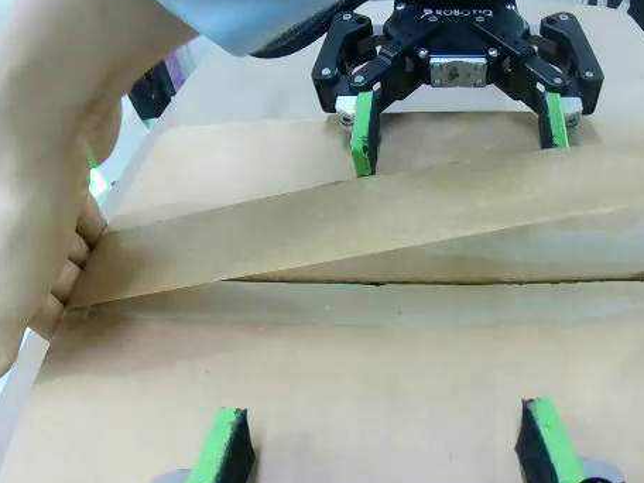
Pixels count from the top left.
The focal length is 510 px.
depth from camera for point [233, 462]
Maybe 121 millimetres.
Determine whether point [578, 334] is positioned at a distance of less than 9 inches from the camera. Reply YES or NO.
YES
